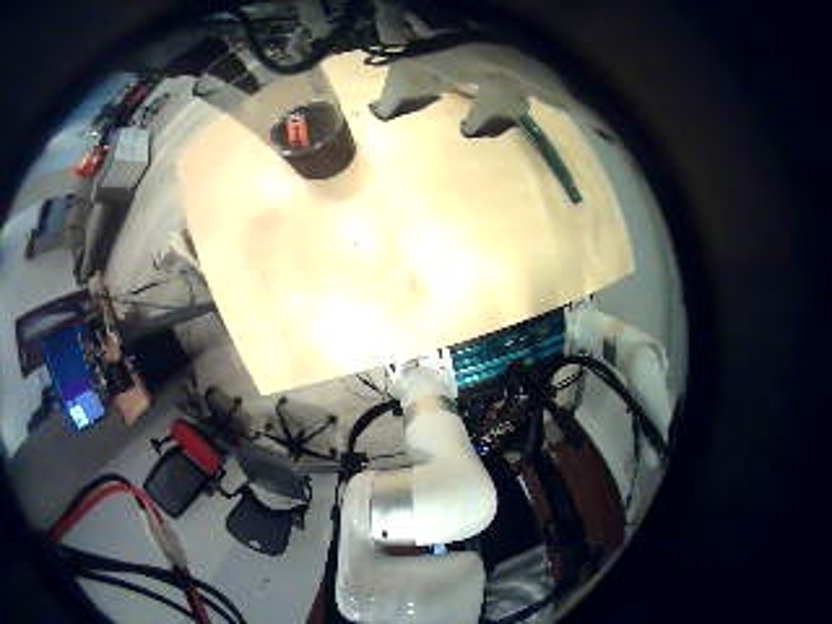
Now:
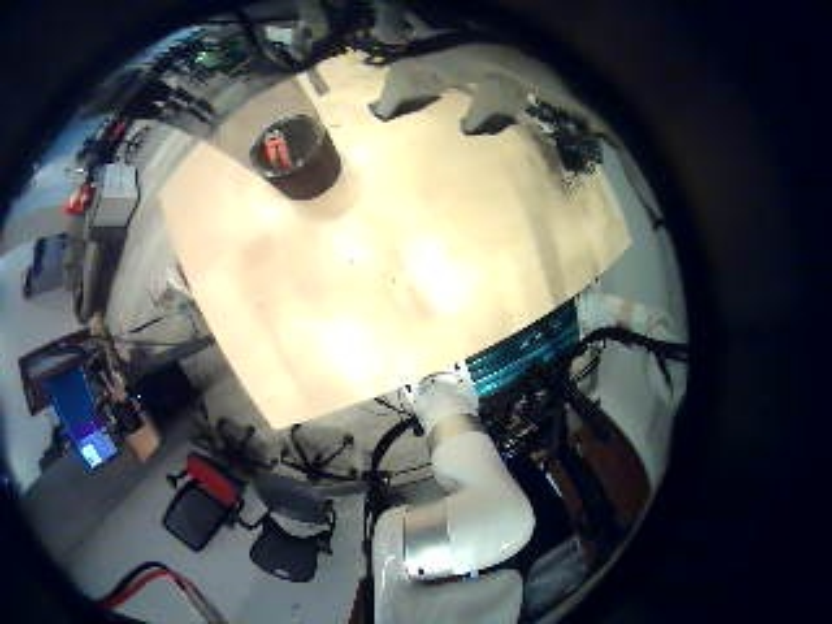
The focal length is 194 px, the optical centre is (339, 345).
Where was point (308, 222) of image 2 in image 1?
[316, 201]
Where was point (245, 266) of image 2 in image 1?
[253, 236]
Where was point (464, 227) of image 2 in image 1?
[464, 225]
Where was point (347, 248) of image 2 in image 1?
[351, 229]
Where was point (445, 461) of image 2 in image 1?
[417, 436]
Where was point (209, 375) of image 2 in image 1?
[202, 343]
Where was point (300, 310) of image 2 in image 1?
[300, 283]
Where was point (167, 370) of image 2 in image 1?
[161, 334]
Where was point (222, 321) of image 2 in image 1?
[224, 286]
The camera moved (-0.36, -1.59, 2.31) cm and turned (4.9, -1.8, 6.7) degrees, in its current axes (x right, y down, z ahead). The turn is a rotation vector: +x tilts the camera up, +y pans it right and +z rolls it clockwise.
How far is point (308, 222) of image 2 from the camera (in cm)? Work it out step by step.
In image 1: (316, 201)
Lens distortion: too large to triangulate
Depth by eye ≈ 29.0 cm
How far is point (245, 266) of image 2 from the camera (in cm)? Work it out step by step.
In image 1: (253, 236)
Lens distortion: too large to triangulate
Depth by eye ≈ 33.6 cm
